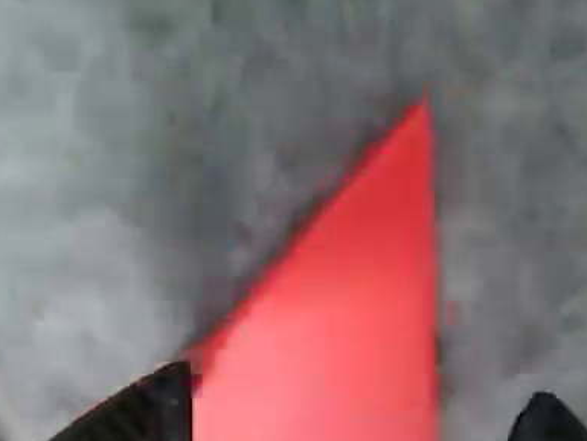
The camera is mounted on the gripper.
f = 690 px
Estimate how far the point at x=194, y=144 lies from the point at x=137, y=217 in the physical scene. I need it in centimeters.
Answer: 1.7
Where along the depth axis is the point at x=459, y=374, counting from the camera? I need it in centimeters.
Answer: 13.3
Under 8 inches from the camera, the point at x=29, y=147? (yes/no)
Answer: Yes
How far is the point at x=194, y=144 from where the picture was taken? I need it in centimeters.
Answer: 11.8
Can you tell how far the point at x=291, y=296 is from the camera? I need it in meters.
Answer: 0.124
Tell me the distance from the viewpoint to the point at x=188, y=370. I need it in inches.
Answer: 4.6
